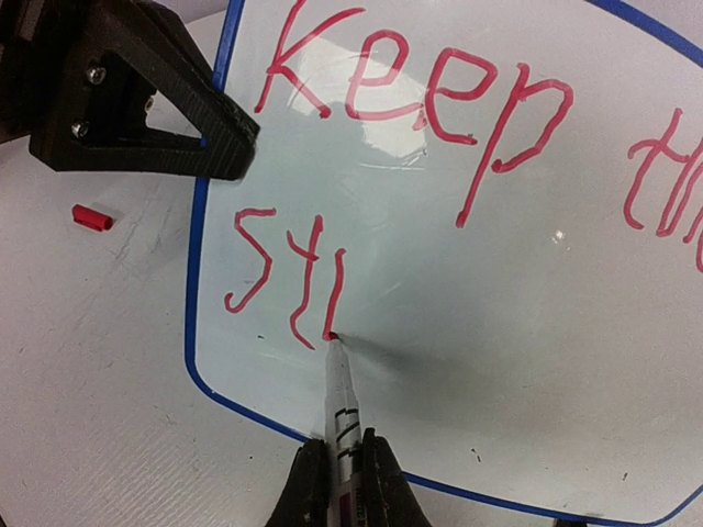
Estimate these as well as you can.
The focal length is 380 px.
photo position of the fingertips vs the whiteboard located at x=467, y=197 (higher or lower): lower
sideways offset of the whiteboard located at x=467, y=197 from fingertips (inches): right: 1.4
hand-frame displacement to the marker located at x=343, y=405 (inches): left: 0.1; up: 0.2; forward: 0.6
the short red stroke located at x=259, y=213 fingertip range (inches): 3.5
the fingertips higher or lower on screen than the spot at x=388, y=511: higher
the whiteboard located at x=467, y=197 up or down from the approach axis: up
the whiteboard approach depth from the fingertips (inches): 1.9
